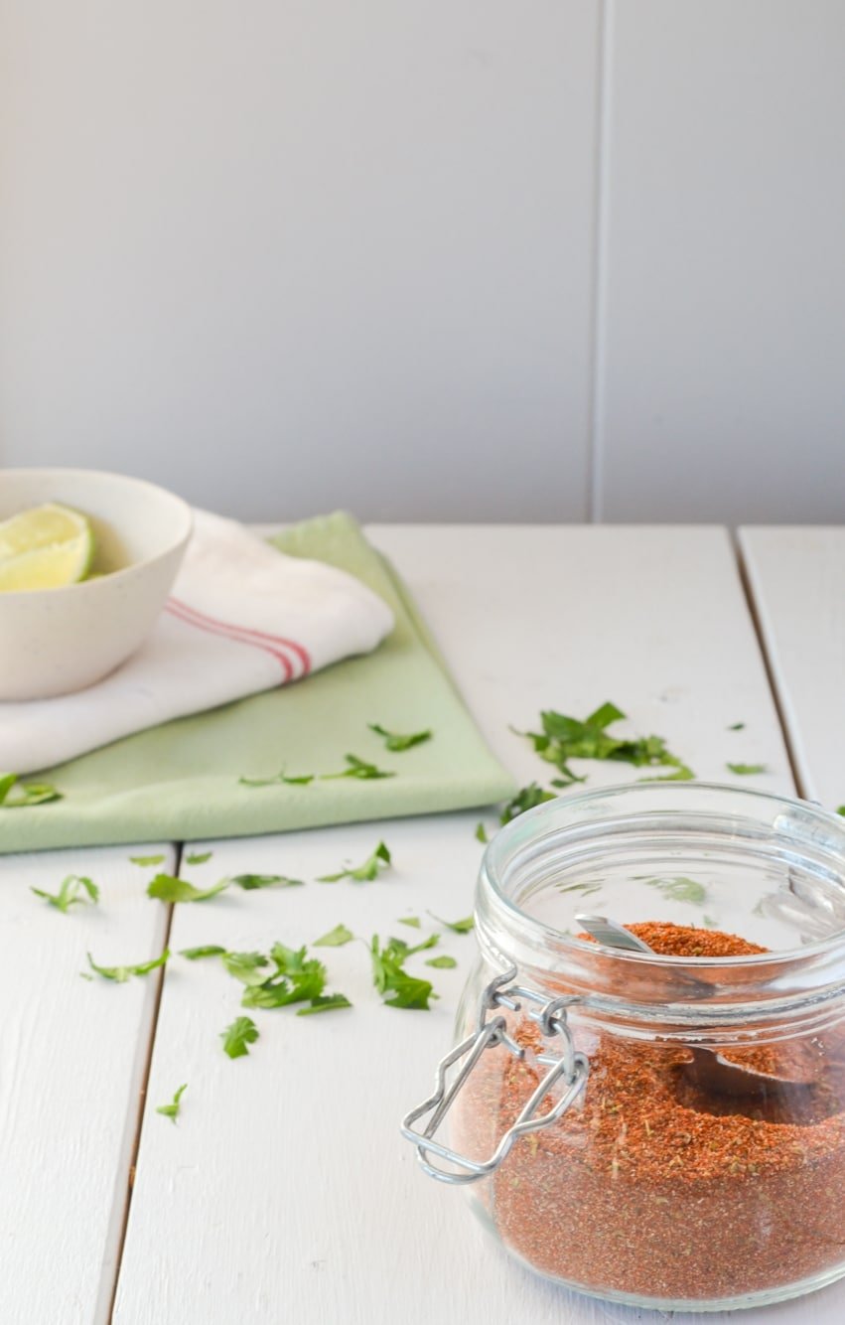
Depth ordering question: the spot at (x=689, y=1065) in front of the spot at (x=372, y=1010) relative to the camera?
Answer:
yes
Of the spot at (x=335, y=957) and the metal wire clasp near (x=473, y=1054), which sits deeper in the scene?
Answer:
the spot at (x=335, y=957)
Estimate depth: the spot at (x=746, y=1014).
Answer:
~51.6 cm
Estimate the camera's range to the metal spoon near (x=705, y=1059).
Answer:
~52.7 cm
